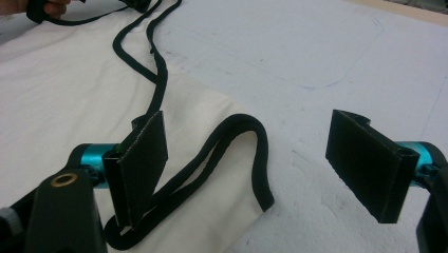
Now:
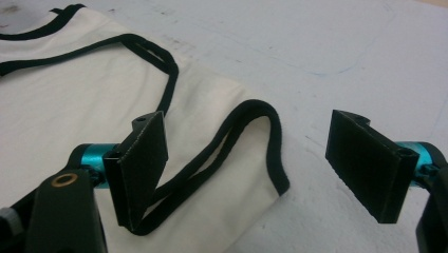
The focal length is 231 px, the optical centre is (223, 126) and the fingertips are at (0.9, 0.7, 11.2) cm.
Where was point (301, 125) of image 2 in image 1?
[288, 139]
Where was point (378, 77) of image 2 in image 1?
[366, 91]
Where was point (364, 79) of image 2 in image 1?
[351, 93]
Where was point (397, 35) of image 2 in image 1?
[385, 49]
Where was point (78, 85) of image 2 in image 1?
[69, 96]
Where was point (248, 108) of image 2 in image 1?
[235, 122]
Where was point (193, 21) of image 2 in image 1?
[186, 32]
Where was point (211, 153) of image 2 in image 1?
[197, 166]
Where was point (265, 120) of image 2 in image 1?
[252, 135]
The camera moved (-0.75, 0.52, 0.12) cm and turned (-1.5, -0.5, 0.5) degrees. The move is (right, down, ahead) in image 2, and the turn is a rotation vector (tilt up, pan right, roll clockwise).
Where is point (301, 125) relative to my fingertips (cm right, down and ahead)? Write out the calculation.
Same point in image 1: (288, 139)
Lens distortion: small
With the camera's turn undone = (288, 139) rotated by (1.5, 0.5, -0.5) degrees = (290, 132)
Disparity in x = 290 - 301 = -11 px
Pixels from centre = 290 - 223 = 67 px
Depth = (focal length * move right - pixels from centre * move ahead) / disparity = (231 * (-0.75) - 67 * 0.12) / (-11) = (-173.25 - 8.04) / (-11) = -181.29 / (-11) = 16.5 cm
Right of the camera = (x - centre x) * depth / focal length = (301 - 223) * 16.5 / 231 = 5.6 cm
Down from the camera = (y - centre y) * depth / focal length = (125 - 126) * 16.5 / 231 = -0.1 cm
Offset = (right, down, depth) - fingertips = (5.6, -0.1, 16.5) - (0.9, 0.7, 11.2) = (4.7, -0.8, 5.3) cm
Between the fingers? no
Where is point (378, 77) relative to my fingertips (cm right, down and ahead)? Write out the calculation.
Same point in image 1: (366, 91)
Lens distortion: small
With the camera's turn undone = (366, 91) rotated by (1.5, 0.5, -0.5) degrees = (369, 83)
Disparity in x = 369 - 378 = -9 px, too small to triangulate
Estimated depth: about 19.5 cm
Right of the camera: about 13.3 cm
Down from the camera: about -4.2 cm
Offset = (right, down, depth) - fingertips = (13.3, -4.2, 19.5) - (0.9, 0.7, 11.2) = (12.4, -4.9, 8.3) cm
Between the fingers? no
